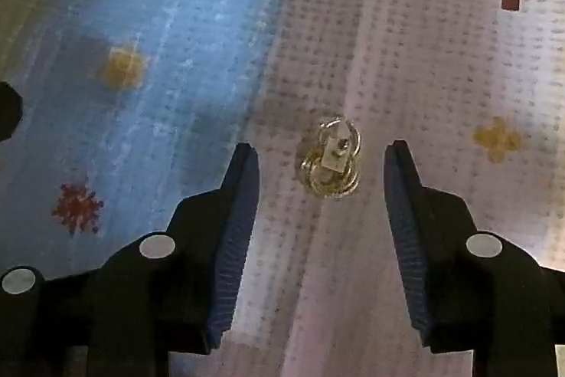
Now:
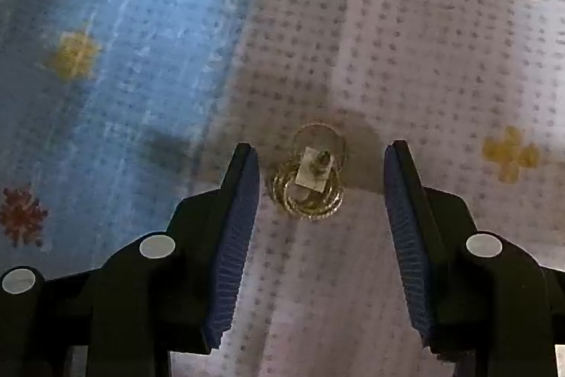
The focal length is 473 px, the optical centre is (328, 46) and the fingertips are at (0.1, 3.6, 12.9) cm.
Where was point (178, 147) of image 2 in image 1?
[220, 142]
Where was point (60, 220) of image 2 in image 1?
[114, 209]
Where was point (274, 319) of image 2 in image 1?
[304, 282]
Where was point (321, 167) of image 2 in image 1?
[342, 152]
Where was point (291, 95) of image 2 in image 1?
[315, 96]
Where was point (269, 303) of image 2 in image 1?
[300, 269]
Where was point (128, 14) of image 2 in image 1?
[172, 31]
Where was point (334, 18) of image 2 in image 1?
[349, 32]
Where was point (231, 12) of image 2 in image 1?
[262, 29]
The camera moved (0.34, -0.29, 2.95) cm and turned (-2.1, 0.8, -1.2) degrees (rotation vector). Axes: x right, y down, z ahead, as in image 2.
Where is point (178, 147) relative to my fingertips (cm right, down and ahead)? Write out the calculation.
Same point in image 1: (220, 142)
Lens distortion: too large to triangulate
Estimated depth: about 13.1 cm
Right of the camera: about -4.4 cm
Down from the camera: about 2.9 cm
Offset = (right, down, depth) - fingertips = (-4.4, 2.9, 13.1) - (0.1, 3.6, 12.9) = (-4.5, -0.7, 0.2) cm
Would closing now pinch that exact spot? maybe
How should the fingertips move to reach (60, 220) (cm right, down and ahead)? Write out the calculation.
Same point in image 1: (114, 209)
Lens distortion: too large to triangulate
Estimated depth: about 12.5 cm
Right of the camera: about -8.5 cm
Down from the camera: about 5.5 cm
Offset = (right, down, depth) - fingertips = (-8.5, 5.5, 12.5) - (0.1, 3.6, 12.9) = (-8.6, 1.9, -0.4) cm
Would closing now pinch that exact spot? no
